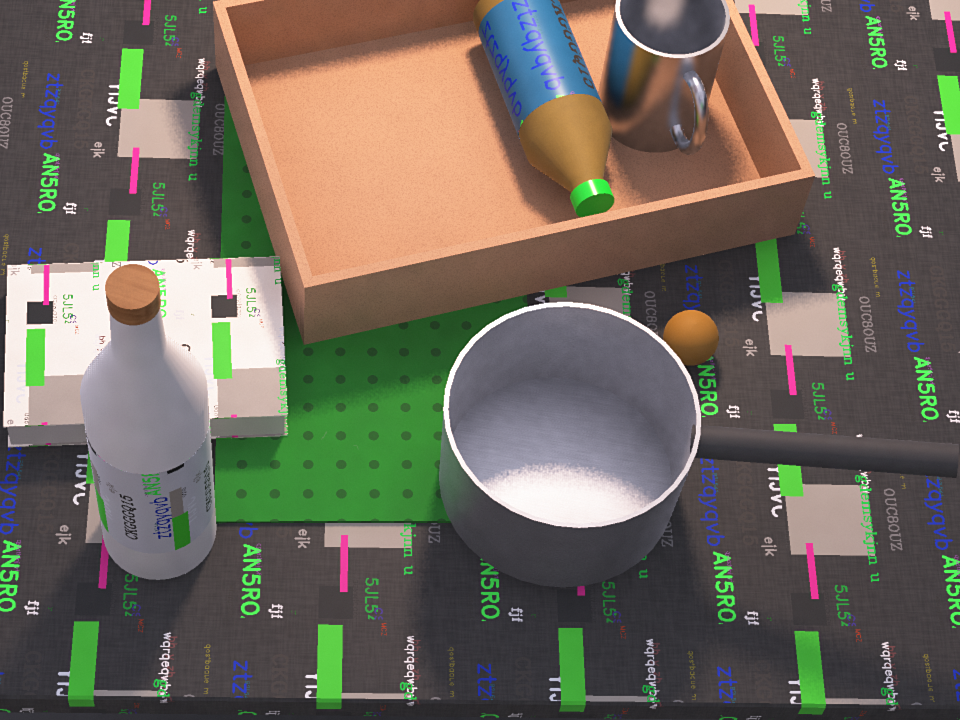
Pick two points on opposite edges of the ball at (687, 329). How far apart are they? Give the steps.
True span ≈ 3.8 cm
Endpoints: (675, 315), (709, 356)
Span in pixels = √((709 - 675)² + (356 - 315)²) = 53 px
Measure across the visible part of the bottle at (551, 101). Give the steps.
True span ≈ 6.6 cm
Endpoints: (511, 118), (594, 85)
Span in pixels = √((594 - 511)² + (118 - 85)²) = 89 px
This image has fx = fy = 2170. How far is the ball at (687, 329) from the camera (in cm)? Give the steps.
Depth = focal length × true span / span in pixels = 2170 × 3.8 / 53 = 155.6 cm
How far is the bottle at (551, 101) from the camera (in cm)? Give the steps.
Depth = focal length × true span / span in pixels = 2170 × 6.6 / 89 = 160.9 cm
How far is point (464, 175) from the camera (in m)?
1.630
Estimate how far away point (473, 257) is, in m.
1.516
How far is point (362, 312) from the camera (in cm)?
153.3
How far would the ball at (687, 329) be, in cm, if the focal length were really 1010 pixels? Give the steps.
Depth = focal length × true span / span in pixels = 1010 × 3.8 / 53 = 72.4 cm
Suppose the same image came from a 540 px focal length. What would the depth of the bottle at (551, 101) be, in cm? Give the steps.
Depth = focal length × true span / span in pixels = 540 × 6.6 / 89 = 40.0 cm
